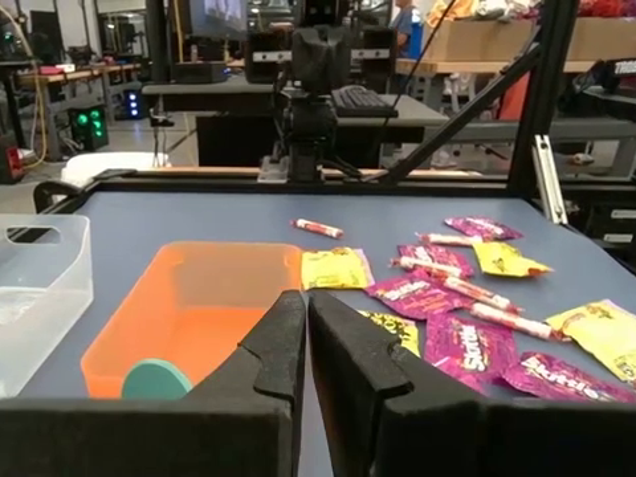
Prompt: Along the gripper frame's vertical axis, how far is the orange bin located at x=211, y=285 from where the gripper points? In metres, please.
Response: Move the gripper 0.12 metres down.

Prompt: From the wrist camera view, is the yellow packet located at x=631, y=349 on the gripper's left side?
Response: no

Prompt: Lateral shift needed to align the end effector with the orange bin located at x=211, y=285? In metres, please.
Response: It's 0.06 metres to the left.

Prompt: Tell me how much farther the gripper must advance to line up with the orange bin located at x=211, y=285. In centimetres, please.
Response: Looks like 27 centimetres.

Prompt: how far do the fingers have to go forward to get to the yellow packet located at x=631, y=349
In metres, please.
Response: 0.20 metres.

